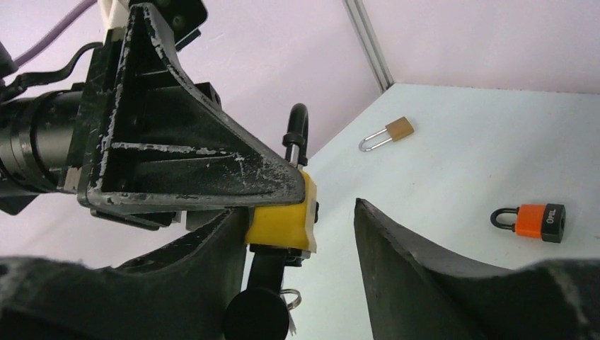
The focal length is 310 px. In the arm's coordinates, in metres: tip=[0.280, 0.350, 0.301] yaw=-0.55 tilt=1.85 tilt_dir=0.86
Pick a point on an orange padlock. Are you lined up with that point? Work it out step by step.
Orange padlock: at (540, 217)
Spot straight below the gripper: (301, 206)
Offset right in the image ≈ 0.174 m
Offset up in the image ≈ 0.147 m (measured parallel to the ground, though from here the point appears below the landing spot)
Image right, in the arm's axes = (cos(yaw), sin(yaw)) = (cos(-0.55), sin(-0.55)) = (0.853, -0.523)
Image up, in the arm's axes = (-sin(yaw), cos(yaw)) = (0.523, 0.853)
Move = offset right · image right + offset up · image up = 0.174 · (0.853, -0.523) + 0.147 · (0.523, 0.853) = (0.225, 0.034) m
Target = tip + move = (0.280, 0.350) + (0.225, 0.034) = (0.505, 0.384) m
Length of the move = √(0.225² + 0.034²) = 0.228 m
Lined up (within 0.02 m)? 0.228 ≥ 0.02, so no
